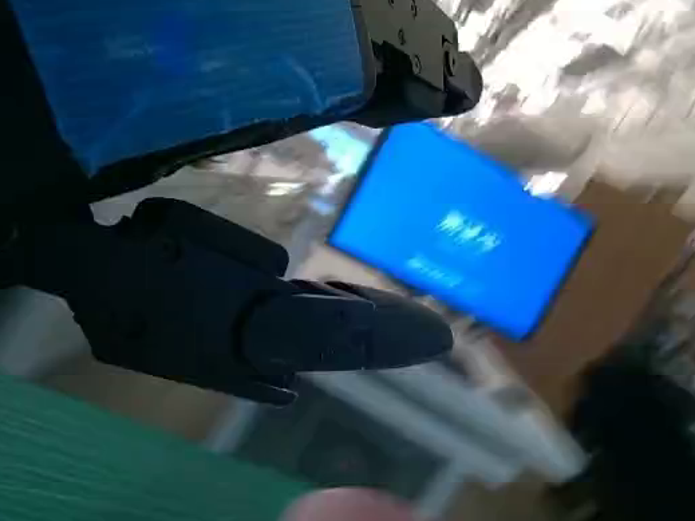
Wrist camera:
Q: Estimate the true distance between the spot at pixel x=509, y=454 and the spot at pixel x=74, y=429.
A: Looks like 99.2 cm.
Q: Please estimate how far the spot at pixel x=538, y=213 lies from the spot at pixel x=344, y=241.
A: approx 47.8 cm
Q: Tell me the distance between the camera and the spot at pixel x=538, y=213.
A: Looks like 125.0 cm.
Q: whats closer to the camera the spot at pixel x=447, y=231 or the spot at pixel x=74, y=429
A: That would be the spot at pixel x=74, y=429.
